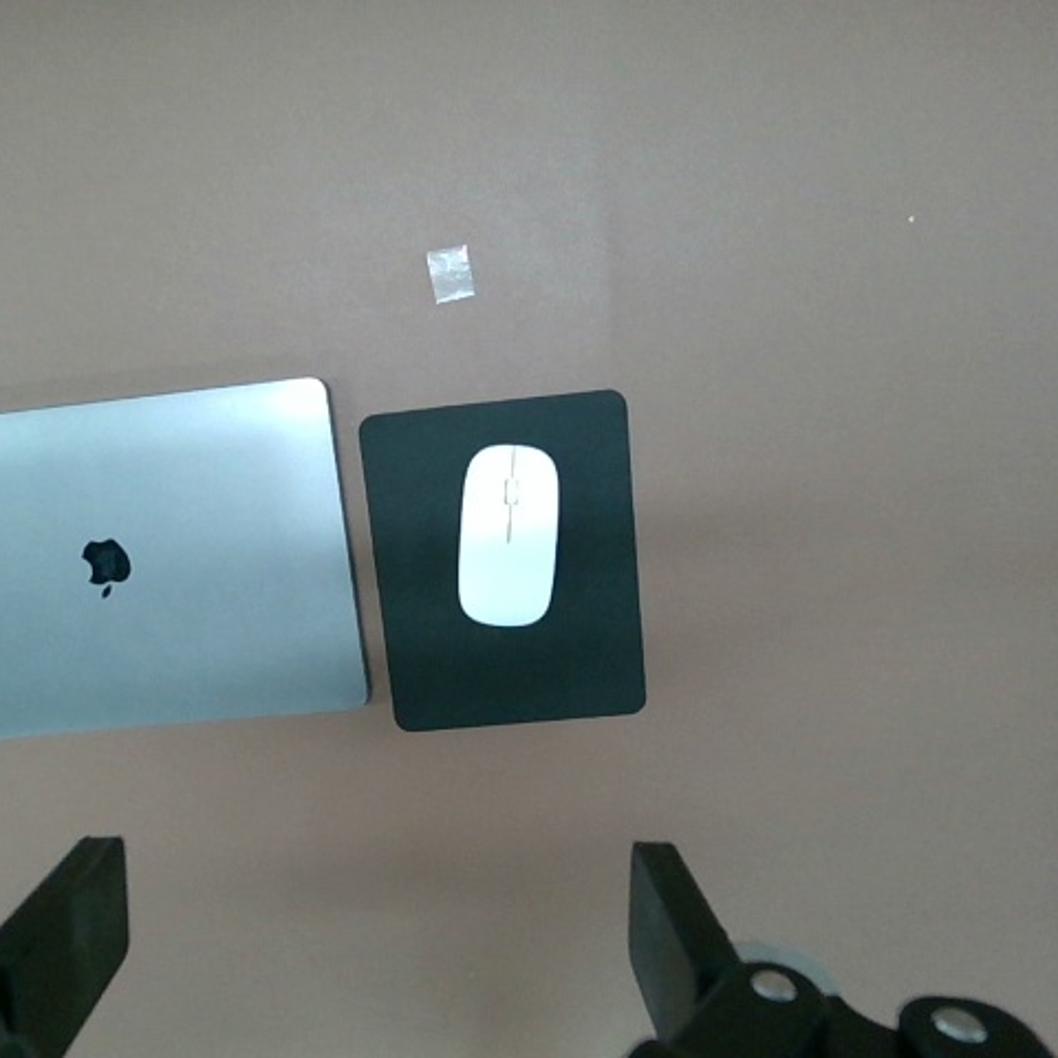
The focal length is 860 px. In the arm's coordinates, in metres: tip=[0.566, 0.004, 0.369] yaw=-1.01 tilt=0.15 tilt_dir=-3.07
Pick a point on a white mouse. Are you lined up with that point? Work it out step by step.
White mouse: pixel (512, 483)
Going straight down, the gripper lands at: (459, 506)
Error right in the image ~ 0.032 m
Error up in the image ~ 0.015 m
Image right, in the arm's axes = (cos(yaw), sin(yaw)) = (cos(-1.01), sin(-1.01)) = (0.532, -0.847)
Image up, in the arm's axes = (-sin(yaw), cos(yaw)) = (0.847, 0.532)
Move = error right * image right + error up * image up = 0.032 * (0.532, -0.847) + 0.015 * (0.847, 0.532) = (0.030, -0.019) m
New position = tip + move = (0.566, 0.004) + (0.030, -0.019) = (0.596, -0.015) m
Length of the move = sqrt(0.030**2 + (-0.019)**2) = 0.036 m
Lined up (within 0.02 m)? 0.036 >= 0.02, so no
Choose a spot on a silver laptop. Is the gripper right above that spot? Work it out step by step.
Silver laptop: pixel (115, 563)
Going straight down, the gripper lands at: (459, 506)
Error right in the image ~ -0.221 m
Error up in the image ~ -0.034 m
Image right, in the arm's axes = (cos(yaw), sin(yaw)) = (cos(-1.01), sin(-1.01)) = (0.532, -0.847)
Image up, in the arm's axes = (-sin(yaw), cos(yaw)) = (0.847, 0.532)
Move = error right * image right + error up * image up = -0.221 * (0.532, -0.847) + (-0.034) * (0.847, 0.532) = (-0.146, 0.169) m
New position = tip + move = (0.566, 0.004) + (-0.146, 0.169) = (0.420, 0.173) m
Length of the move = sqrt((-0.146)**2 + 0.169**2) = 0.223 m
Lined up (within 0.02 m)? 0.223 >= 0.02, so no
